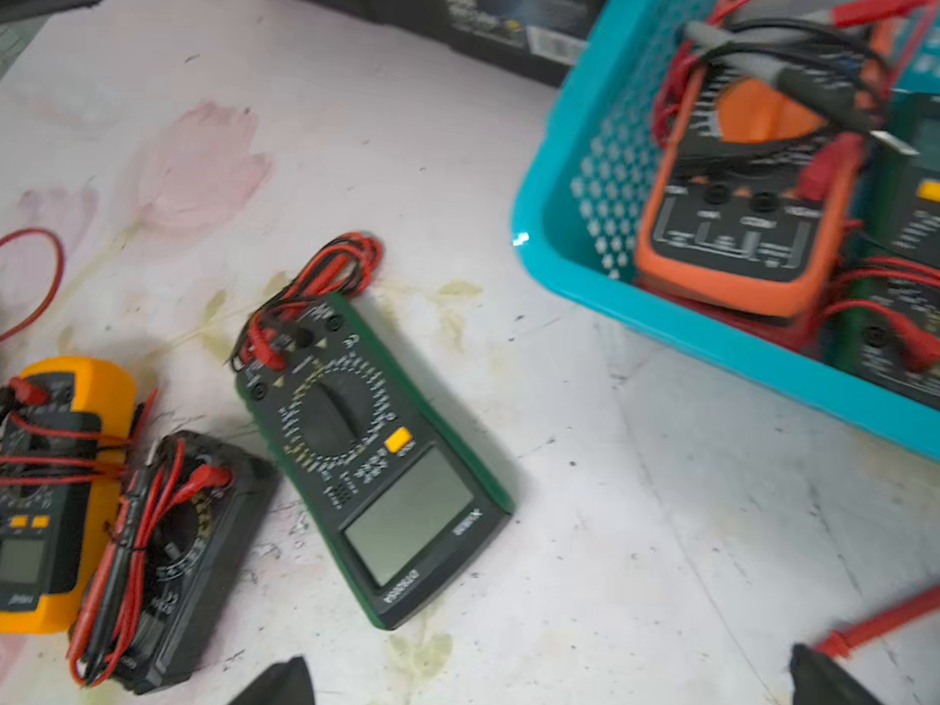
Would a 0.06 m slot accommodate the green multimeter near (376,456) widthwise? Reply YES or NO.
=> NO
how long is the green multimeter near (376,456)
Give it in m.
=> approximately 0.155 m
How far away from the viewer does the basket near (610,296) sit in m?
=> approximately 0.195 m
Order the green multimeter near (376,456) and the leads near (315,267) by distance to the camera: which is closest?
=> the green multimeter
